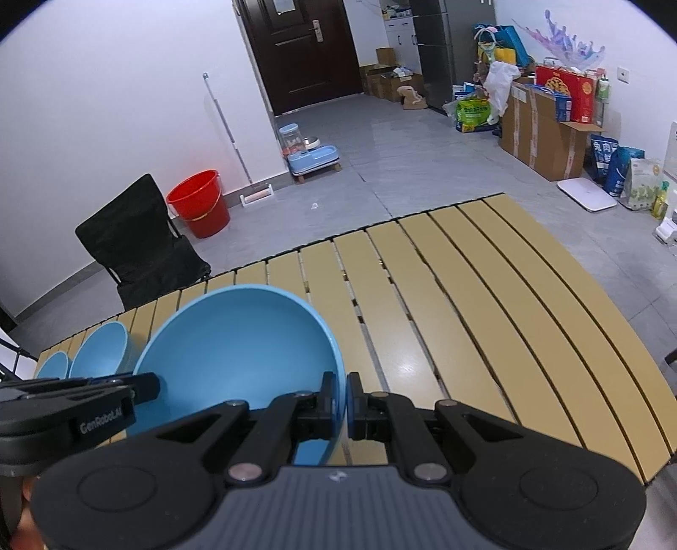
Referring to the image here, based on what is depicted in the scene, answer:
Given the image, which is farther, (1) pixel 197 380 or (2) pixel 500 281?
(2) pixel 500 281

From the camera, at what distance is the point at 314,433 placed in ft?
0.31

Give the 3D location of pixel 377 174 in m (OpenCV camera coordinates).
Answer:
(0.207, -0.736, 1.660)

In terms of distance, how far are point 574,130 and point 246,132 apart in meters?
1.78

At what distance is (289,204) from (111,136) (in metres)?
1.18

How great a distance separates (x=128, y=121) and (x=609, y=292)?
7.897 feet

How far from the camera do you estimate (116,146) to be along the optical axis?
4.220 ft

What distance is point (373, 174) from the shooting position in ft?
5.48

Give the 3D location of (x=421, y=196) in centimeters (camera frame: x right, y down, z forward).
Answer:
(39.2, -52.6, 142.9)

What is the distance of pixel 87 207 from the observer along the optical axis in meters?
1.47

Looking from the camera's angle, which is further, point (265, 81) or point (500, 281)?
point (265, 81)

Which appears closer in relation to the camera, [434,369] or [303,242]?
[434,369]

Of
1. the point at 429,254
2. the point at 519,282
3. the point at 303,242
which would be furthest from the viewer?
the point at 303,242

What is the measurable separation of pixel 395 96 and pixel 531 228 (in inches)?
120.38

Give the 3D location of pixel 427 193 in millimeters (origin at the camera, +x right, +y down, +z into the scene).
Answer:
(428, -547, 1436)

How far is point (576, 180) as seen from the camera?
1277 millimetres

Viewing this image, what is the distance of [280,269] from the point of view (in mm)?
499

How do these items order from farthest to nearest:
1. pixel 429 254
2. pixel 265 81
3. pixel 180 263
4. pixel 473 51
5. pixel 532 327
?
pixel 265 81, pixel 473 51, pixel 180 263, pixel 429 254, pixel 532 327

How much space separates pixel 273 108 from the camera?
10.645 ft

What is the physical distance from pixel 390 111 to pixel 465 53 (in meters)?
0.98

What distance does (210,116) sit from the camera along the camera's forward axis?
136.5cm

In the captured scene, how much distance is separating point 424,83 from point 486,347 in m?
2.89

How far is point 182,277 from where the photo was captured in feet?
3.31
